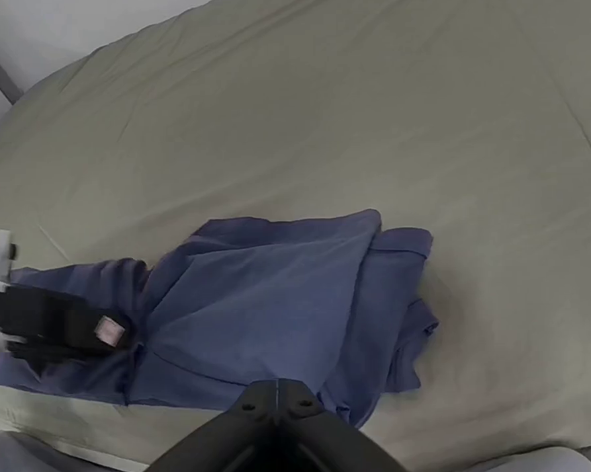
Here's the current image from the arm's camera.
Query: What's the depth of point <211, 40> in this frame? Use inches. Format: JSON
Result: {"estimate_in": 26.7}
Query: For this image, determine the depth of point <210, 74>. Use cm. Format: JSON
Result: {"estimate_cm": 56.9}
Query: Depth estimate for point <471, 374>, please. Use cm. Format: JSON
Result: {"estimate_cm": 21.9}
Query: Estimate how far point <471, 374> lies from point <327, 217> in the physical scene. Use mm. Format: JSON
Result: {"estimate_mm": 174}
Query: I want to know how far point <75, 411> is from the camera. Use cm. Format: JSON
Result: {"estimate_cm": 31.9}
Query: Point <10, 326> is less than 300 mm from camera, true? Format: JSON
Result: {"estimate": true}
